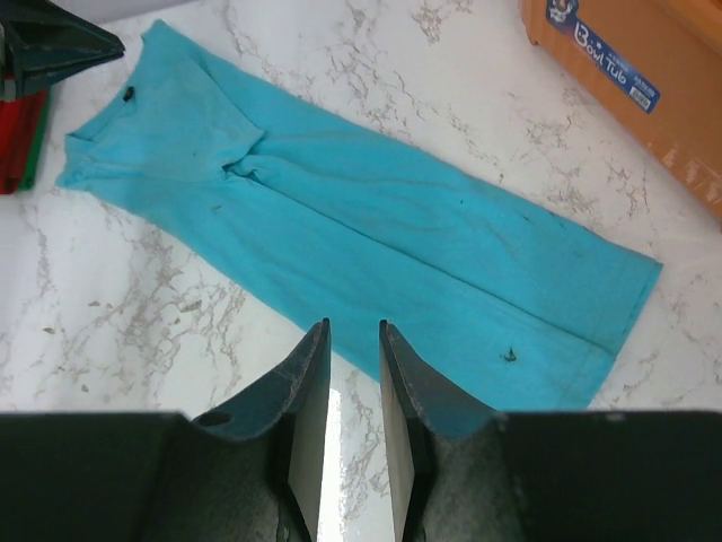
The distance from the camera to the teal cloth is 0.44 metres.
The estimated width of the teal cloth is 0.20 metres.
